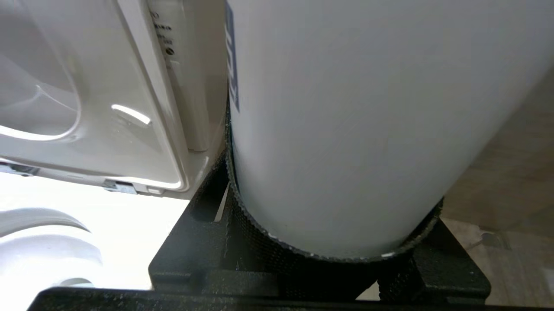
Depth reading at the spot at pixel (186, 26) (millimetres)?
305 millimeters.
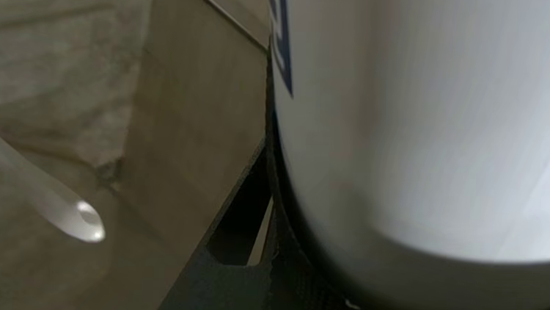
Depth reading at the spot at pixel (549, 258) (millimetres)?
58 millimeters.
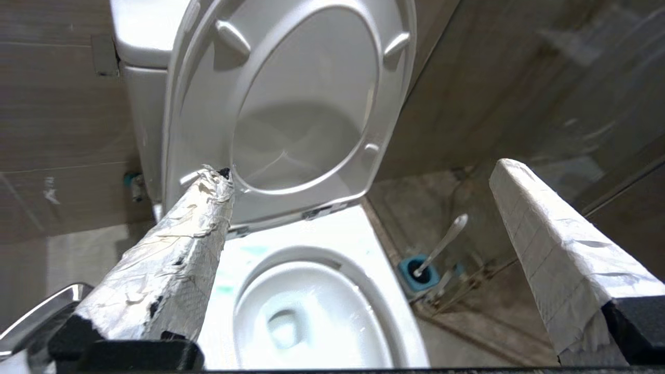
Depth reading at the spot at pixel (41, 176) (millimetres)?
795 millimeters.
